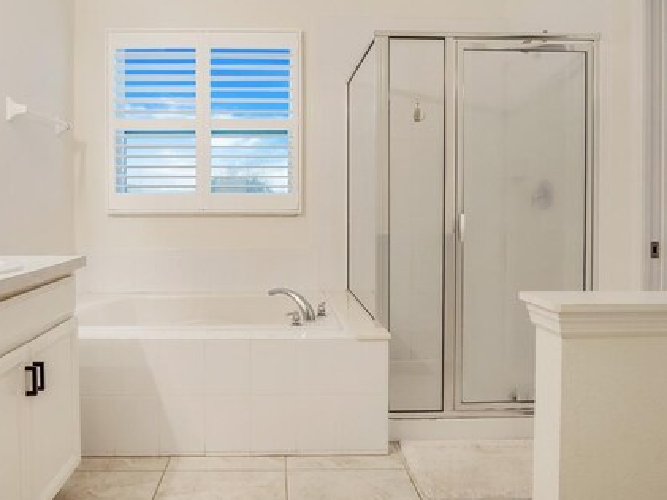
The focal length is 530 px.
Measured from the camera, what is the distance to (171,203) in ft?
10.4

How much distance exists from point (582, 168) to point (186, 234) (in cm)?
218

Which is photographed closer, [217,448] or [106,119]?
[217,448]

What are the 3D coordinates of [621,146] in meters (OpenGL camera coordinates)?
(1.21, 0.44, -2.35)

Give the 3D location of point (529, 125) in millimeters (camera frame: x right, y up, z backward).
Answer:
(918, 589, -2585)

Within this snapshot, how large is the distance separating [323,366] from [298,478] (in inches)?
17.6

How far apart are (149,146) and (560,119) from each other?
2.26 m

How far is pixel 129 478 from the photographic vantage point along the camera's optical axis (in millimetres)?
1999

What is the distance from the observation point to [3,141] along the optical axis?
7.30 feet

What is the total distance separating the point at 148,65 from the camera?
3129 millimetres

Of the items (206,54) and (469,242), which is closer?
(469,242)

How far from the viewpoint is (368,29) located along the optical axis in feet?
10.7

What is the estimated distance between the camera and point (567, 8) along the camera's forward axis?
8.94ft

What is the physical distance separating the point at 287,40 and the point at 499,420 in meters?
2.41

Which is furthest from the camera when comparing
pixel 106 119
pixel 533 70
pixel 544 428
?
pixel 106 119

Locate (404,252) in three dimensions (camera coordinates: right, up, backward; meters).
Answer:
(0.33, -0.01, -2.54)

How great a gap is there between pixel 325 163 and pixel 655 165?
1700 millimetres

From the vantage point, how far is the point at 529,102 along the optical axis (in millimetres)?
2571

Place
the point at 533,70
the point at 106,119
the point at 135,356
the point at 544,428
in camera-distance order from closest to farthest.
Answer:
the point at 544,428
the point at 135,356
the point at 533,70
the point at 106,119

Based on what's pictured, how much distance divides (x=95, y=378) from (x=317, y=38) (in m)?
2.33

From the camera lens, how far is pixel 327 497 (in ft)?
6.32

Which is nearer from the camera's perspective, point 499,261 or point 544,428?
point 544,428

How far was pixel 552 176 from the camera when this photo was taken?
8.50ft
